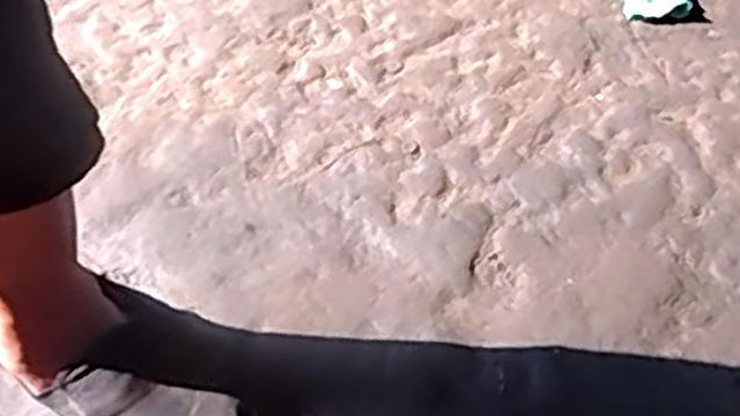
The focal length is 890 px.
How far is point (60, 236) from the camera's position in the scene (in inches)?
26.29

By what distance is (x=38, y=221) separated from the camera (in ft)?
2.122

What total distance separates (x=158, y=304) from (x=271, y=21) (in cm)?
37.0

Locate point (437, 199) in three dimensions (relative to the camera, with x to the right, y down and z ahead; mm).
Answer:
(66, -8, 848)

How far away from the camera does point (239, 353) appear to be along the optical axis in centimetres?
76.3

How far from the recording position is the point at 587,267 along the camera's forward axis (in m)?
0.785

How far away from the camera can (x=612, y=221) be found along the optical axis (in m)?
0.811

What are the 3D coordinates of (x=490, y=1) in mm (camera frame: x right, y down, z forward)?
(142, -244, 1029)

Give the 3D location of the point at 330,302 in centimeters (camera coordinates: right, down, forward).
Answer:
(-3.2, 8.1, 78.1)

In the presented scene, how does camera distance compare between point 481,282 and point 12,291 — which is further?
point 481,282

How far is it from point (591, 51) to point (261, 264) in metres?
0.437

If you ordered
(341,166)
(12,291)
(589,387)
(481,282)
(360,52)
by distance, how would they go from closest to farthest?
(12,291) < (589,387) < (481,282) < (341,166) < (360,52)

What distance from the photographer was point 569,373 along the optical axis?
0.723m

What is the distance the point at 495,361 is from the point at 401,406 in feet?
0.279

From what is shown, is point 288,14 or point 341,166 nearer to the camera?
point 341,166

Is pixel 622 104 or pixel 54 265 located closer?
pixel 54 265

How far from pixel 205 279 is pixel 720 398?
451 millimetres

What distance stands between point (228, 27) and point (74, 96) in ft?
1.733

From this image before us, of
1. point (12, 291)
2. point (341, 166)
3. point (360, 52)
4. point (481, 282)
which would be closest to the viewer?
point (12, 291)

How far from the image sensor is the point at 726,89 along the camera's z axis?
0.918m

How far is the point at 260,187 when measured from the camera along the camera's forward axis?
87.1 cm

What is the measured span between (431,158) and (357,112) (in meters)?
0.098

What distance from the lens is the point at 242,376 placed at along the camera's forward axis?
748 mm
